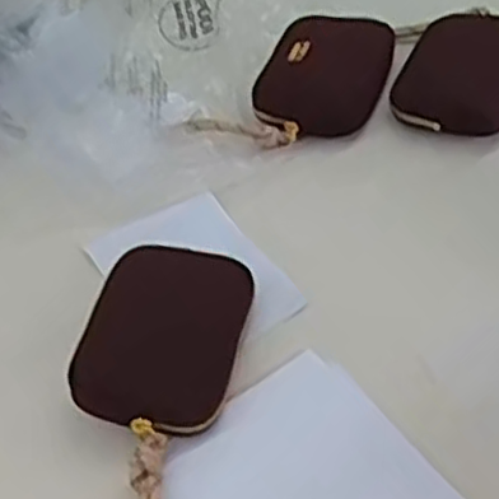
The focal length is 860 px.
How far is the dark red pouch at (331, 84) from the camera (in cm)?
60.1
